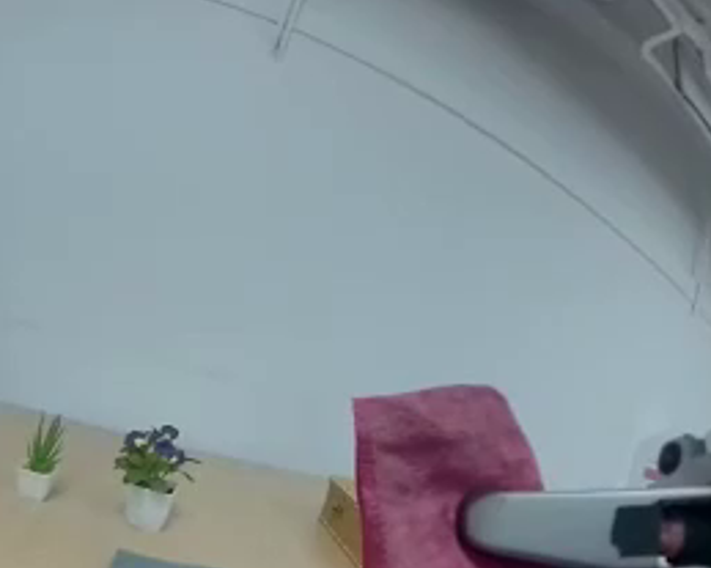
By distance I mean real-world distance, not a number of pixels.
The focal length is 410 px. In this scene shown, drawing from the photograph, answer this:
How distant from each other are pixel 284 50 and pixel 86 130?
68.9 centimetres

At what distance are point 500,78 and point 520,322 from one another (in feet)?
3.308

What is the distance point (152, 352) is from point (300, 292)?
0.479 meters

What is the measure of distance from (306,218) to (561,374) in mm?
1188

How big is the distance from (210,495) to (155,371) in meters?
0.480

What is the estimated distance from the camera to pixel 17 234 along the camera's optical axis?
0.975m

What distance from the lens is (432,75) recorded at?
5.179 ft

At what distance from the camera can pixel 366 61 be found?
4.853ft

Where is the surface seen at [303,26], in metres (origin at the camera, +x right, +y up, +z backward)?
(-0.155, 0.917, -1.410)

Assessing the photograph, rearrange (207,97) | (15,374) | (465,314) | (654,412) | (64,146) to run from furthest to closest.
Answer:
(654,412) → (465,314) → (207,97) → (64,146) → (15,374)

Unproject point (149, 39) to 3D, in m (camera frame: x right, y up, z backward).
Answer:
(-0.622, 0.826, -1.207)

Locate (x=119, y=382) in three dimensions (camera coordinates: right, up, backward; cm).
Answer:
(-66.4, -25.7, -102.0)

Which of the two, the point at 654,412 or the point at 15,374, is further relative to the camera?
the point at 654,412

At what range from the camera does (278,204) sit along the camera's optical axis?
128.3cm

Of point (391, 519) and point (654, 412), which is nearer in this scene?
point (391, 519)

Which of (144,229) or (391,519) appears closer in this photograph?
(391,519)

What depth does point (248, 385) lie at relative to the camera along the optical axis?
3.807ft

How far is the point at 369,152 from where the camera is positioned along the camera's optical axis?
1427 mm

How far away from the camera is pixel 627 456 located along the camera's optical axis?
5.743ft

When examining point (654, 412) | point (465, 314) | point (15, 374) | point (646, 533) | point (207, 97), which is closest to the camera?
point (646, 533)

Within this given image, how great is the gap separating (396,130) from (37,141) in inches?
45.44

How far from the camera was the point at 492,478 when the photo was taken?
157 mm

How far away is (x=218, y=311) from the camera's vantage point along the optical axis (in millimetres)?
1163
